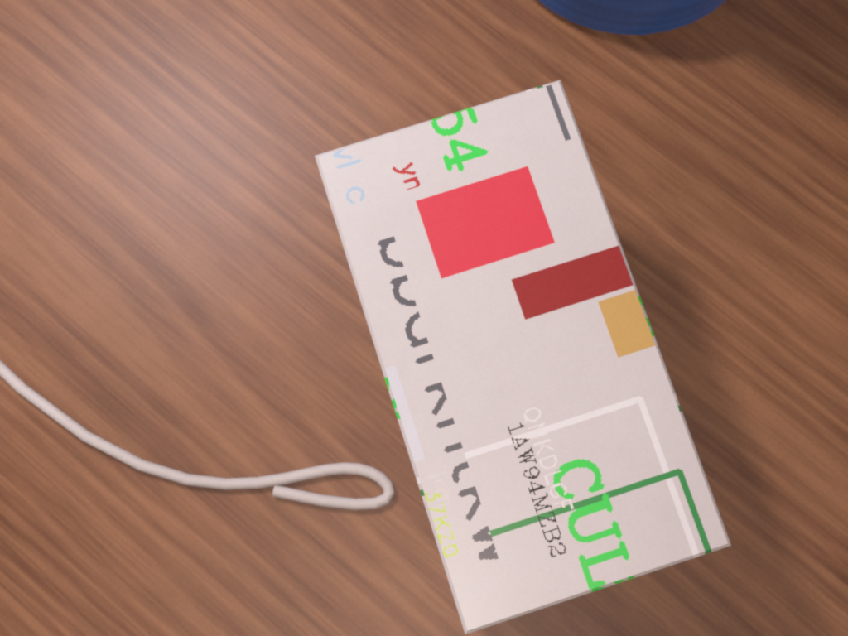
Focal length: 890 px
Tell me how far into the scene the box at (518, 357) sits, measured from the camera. About 8.8 inches.
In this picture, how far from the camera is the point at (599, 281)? Roughly 8.9 inches.
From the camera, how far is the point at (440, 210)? Close to 9.1 inches.
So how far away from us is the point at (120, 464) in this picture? Depth: 11.6 inches.
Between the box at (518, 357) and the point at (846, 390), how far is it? My estimate is 5.5 inches.
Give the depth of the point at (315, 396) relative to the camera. Estimated at 11.7 inches.
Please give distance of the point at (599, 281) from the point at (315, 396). 4.5 inches or so.
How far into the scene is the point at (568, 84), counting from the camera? That's 12.4 inches.
